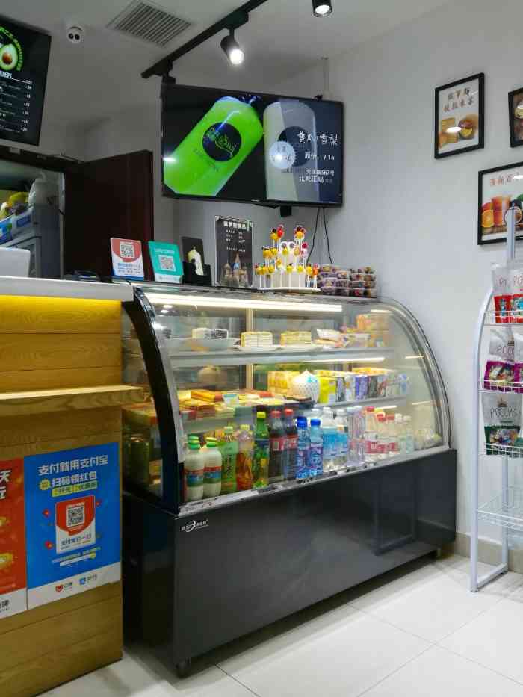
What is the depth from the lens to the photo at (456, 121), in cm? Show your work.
Edge pixels: (459, 79), (459, 154)
Real span across the line of sight ≈ 34.8 cm
Apparent span = 154 - 79 = 75 px
Focal length ≈ 520 px
Depth = focal length * real span / apparent span = 520 * 34.8 / 75 = 241.3 cm
